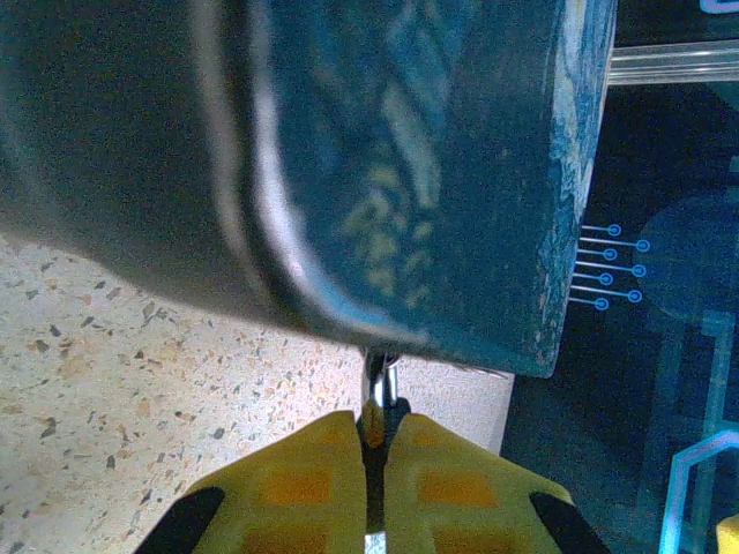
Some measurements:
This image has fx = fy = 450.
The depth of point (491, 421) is 0.498 m.
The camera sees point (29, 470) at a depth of 0.080 m.
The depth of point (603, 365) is 0.619 m.
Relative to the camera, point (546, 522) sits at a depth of 0.055 m.
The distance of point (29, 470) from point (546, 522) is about 0.087 m.
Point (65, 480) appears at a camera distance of 0.086 m.
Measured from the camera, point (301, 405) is 0.156 m away.
